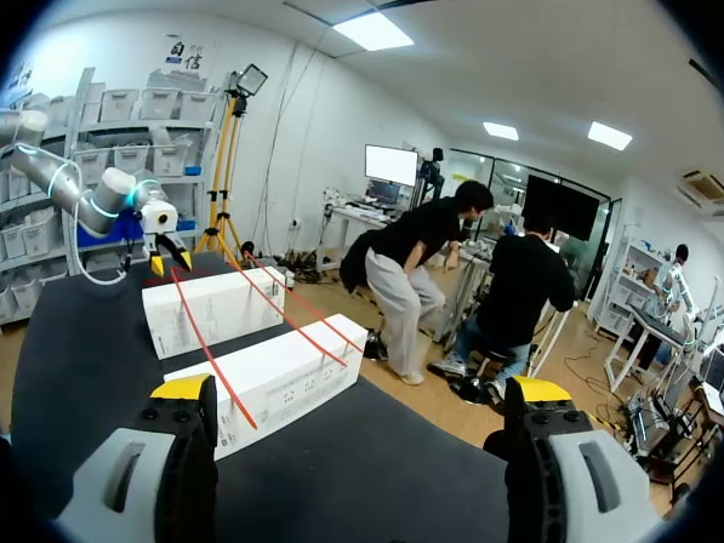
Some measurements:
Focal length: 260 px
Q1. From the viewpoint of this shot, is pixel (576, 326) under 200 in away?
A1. Yes.

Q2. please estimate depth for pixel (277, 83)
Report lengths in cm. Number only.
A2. 207.6

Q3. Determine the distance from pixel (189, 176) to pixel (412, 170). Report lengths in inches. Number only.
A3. 77.8

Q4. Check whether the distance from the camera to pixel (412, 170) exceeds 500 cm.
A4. No.

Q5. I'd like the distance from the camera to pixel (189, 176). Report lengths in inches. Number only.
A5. 62.1

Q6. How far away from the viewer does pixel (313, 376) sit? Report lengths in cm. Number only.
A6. 30.2

